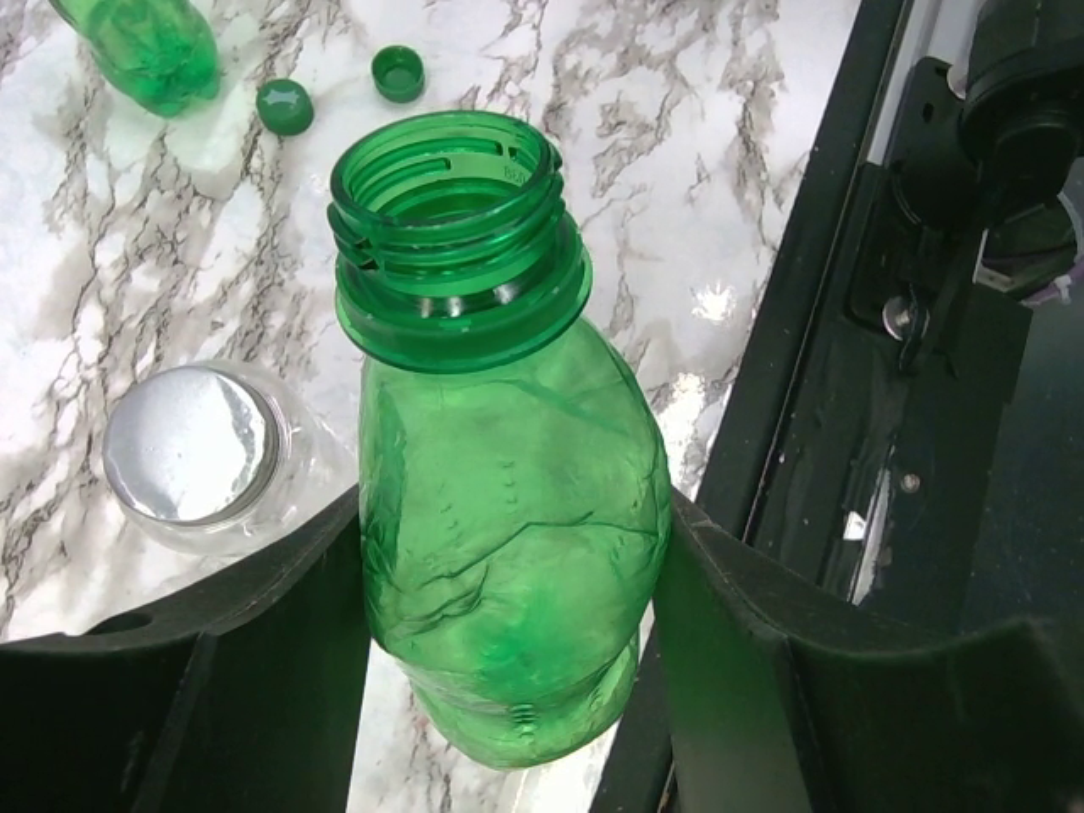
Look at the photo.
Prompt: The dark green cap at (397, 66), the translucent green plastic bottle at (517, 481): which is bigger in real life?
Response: translucent green plastic bottle

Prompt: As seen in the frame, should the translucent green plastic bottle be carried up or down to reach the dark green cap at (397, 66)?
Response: up

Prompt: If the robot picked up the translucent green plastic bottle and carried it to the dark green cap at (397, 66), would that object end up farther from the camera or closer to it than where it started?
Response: farther

